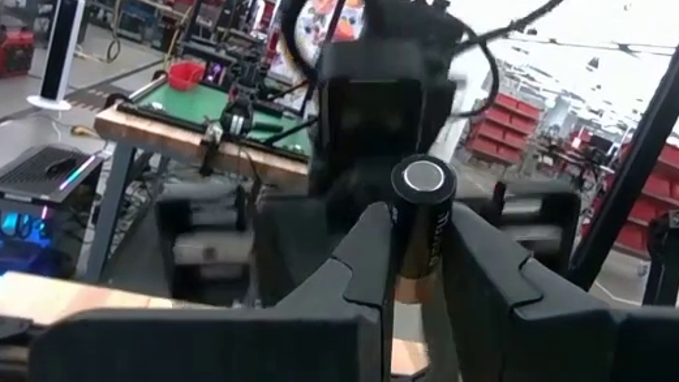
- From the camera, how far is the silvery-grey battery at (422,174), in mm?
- 92 mm
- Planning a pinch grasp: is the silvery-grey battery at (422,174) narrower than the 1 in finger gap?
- yes
